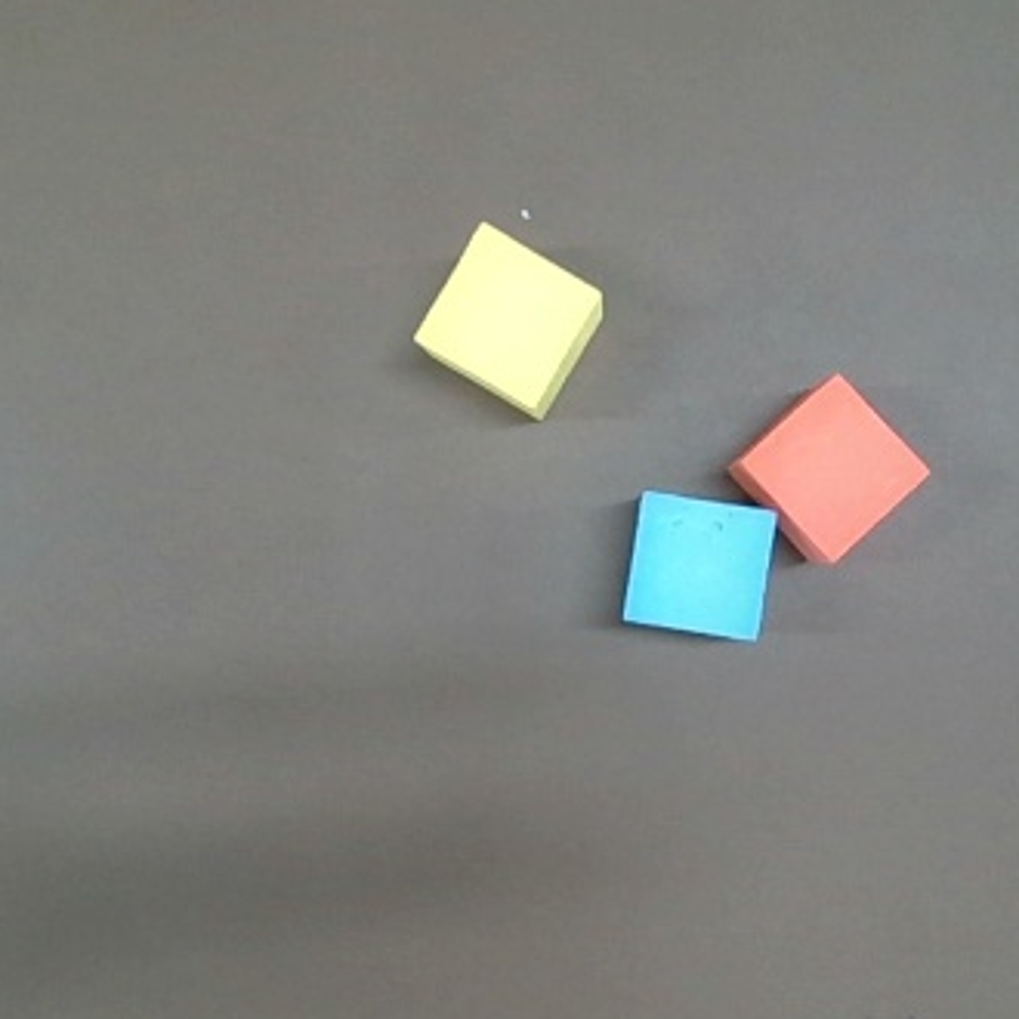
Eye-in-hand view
**If the wrist camera were aimed at the light blue block @ <702, 551>, which way should it pan to aim at the yellow cube @ <511, 319>, right or left?
a. left b. right**
a. left

**Suppose a light puff of air blows the yellow cube @ <511, 319> slightly toward the camera's right. Do the yellow cube @ <511, 319> and the orange cube @ <835, 467> end up closer together or further apart?
a. further apart b. closer together**
b. closer together

**In a y-up frame laid over the photo, is the y component of the offset vector from the light blue block @ <702, 551> toward the yellow cube @ <511, 319> positive or negative?
a. positive b. negative**
a. positive

